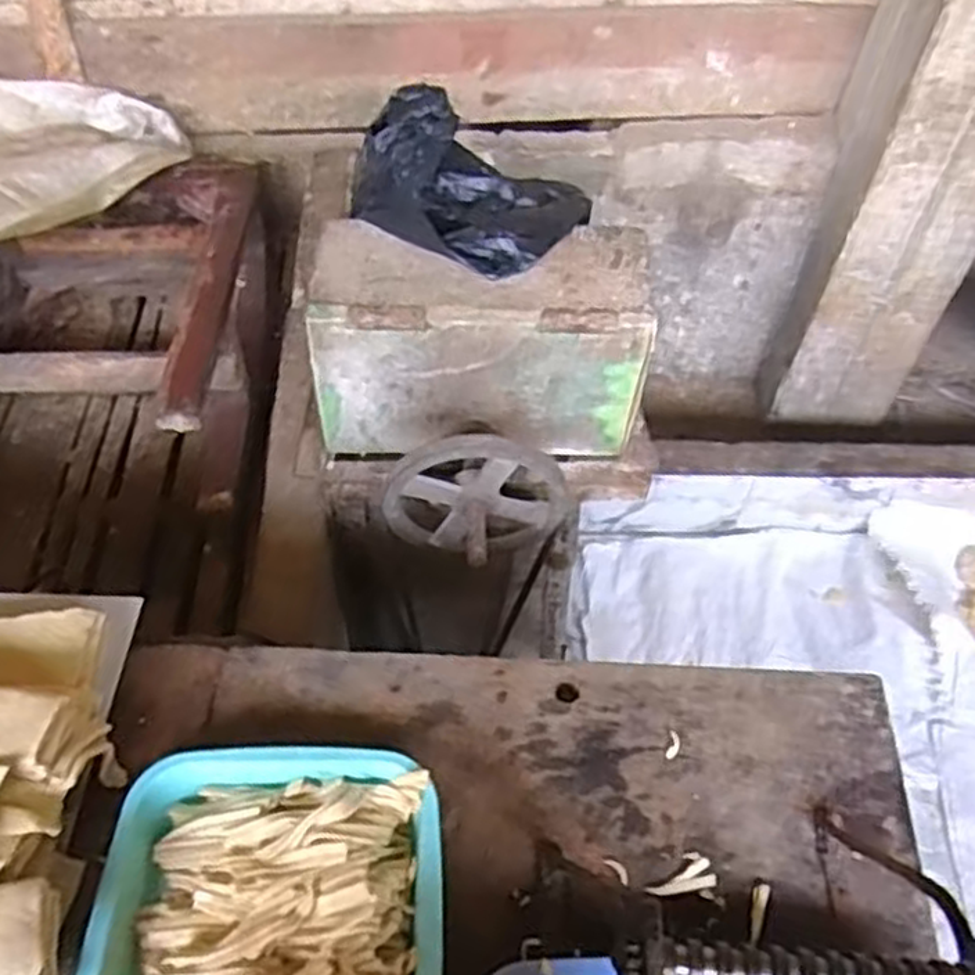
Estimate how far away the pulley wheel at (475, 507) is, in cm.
99.2
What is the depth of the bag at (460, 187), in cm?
96.6
